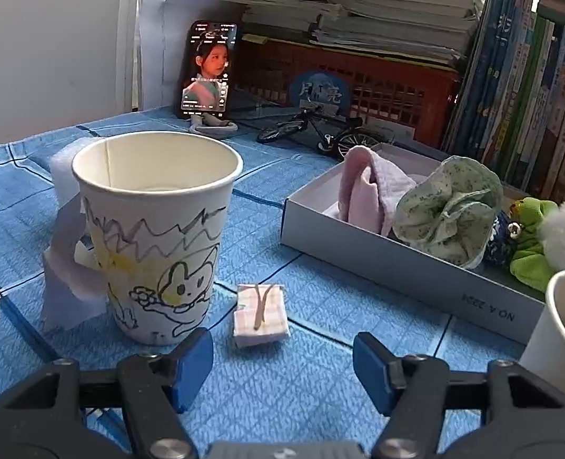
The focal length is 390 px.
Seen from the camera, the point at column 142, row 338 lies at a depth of 185 mm.
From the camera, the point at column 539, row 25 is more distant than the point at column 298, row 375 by 204 mm.
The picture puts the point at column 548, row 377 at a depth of 97 mm.
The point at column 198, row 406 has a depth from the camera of 158 mm.
